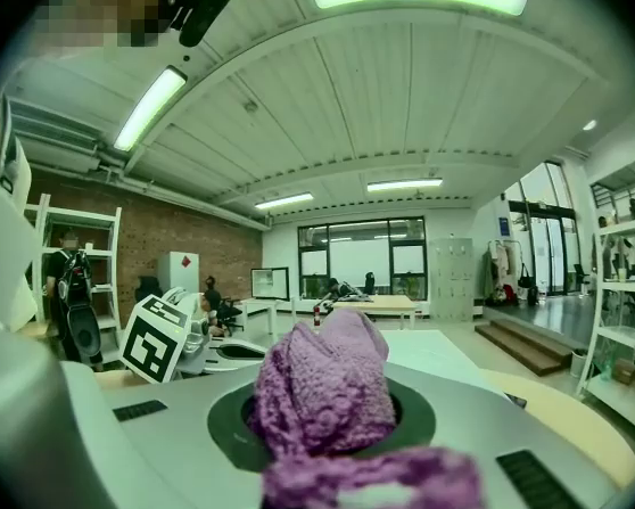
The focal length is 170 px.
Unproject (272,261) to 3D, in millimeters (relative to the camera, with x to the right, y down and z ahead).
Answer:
(-1405, 204, 5283)

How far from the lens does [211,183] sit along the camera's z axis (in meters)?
3.04

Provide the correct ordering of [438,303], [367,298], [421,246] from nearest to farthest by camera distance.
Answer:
[367,298], [438,303], [421,246]

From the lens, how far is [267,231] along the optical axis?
5407 mm

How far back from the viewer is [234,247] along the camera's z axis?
4.29 metres

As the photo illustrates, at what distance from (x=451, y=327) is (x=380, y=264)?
89.33 inches

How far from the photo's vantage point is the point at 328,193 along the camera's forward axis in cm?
376.0

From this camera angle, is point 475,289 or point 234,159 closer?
point 234,159

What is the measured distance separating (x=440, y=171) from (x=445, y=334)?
9.696ft

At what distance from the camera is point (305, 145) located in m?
2.22

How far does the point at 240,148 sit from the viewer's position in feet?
7.18

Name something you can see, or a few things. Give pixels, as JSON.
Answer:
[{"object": "cloth", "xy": [326, 393]}]

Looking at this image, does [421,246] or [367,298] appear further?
[421,246]

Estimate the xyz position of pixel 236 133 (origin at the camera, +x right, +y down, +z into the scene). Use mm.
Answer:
(-1043, -1564, 1887)

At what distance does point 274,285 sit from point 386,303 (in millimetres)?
1560

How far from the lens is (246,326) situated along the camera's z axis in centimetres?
245.3

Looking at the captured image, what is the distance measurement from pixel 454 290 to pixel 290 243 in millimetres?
4422

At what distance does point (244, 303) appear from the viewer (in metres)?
2.45
